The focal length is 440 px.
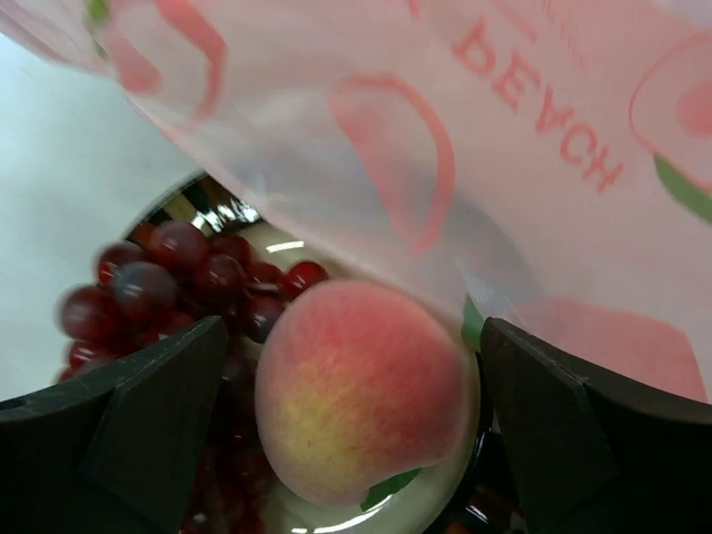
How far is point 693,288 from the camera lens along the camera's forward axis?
0.186 metres

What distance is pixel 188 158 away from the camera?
24.0 centimetres

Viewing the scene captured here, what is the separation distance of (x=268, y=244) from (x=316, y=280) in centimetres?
3.4

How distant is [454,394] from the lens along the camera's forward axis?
0.136 metres

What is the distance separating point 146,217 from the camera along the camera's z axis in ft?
0.694

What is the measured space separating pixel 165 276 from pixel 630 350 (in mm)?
185

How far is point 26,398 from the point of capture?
8.1 centimetres

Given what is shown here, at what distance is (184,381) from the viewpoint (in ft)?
0.373

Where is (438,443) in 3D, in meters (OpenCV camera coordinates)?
(0.026, 0.053, 0.133)

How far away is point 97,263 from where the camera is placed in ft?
0.520

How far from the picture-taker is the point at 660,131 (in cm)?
19.8

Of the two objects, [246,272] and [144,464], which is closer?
[144,464]

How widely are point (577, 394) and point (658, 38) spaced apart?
20.6cm

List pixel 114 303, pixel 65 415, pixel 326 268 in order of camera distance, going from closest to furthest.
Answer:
pixel 65 415
pixel 114 303
pixel 326 268

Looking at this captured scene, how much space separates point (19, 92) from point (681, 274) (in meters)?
0.371

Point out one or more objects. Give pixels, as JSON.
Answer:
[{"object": "peach", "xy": [356, 378]}]

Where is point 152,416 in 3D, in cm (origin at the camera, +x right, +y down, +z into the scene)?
(-4.4, 3.3, 9.7)

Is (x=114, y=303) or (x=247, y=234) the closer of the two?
(x=114, y=303)
